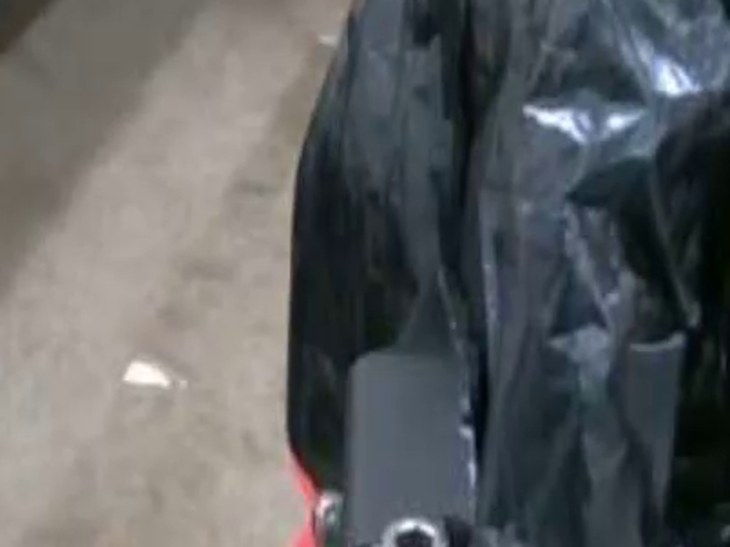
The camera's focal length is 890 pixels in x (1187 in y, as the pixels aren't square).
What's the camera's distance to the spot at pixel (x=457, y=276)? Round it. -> 0.12m
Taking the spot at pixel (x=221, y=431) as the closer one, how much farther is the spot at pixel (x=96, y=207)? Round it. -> 0.12m
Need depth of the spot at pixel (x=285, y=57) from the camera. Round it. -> 1.12m
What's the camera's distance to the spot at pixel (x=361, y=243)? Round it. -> 0.13m
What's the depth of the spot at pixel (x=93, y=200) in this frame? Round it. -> 0.88m
